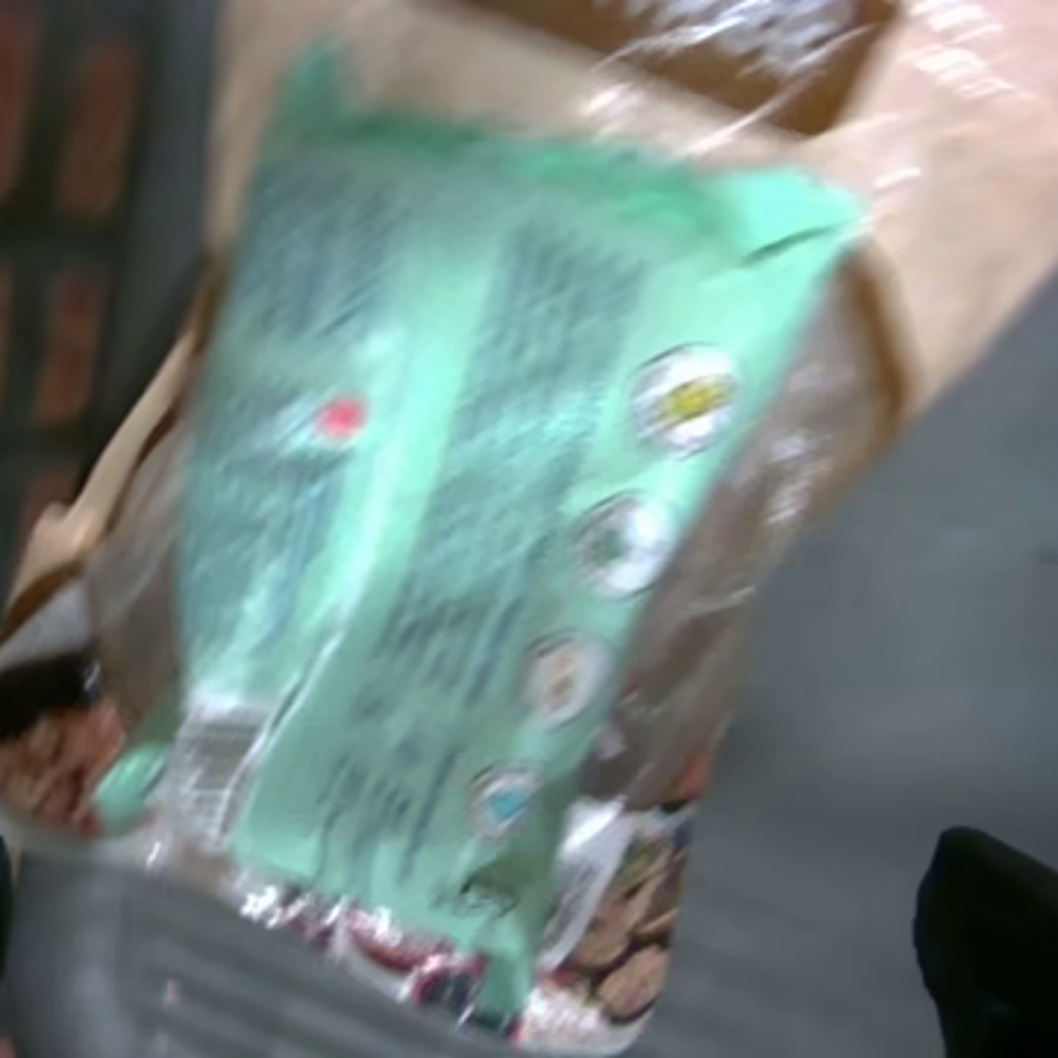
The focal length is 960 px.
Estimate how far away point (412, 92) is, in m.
0.136
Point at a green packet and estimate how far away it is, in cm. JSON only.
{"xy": [518, 310], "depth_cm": 11.9}
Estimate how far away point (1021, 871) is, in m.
0.081
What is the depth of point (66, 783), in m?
0.181
